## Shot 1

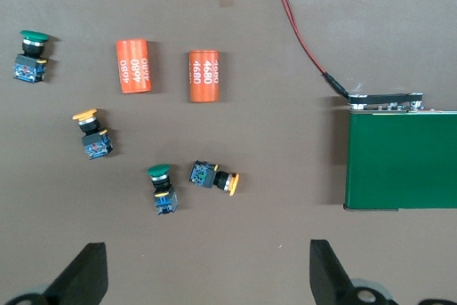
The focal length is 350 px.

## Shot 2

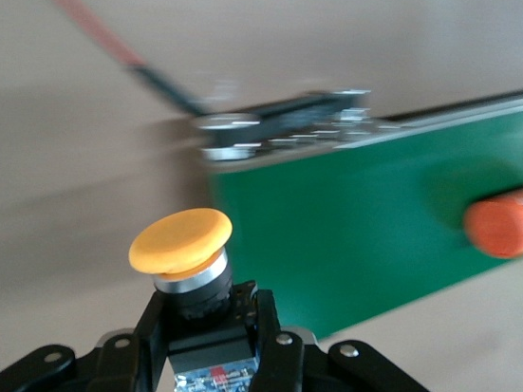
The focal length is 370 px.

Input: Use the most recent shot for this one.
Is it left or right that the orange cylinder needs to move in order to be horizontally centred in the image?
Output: left
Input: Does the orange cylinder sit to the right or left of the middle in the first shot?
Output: left
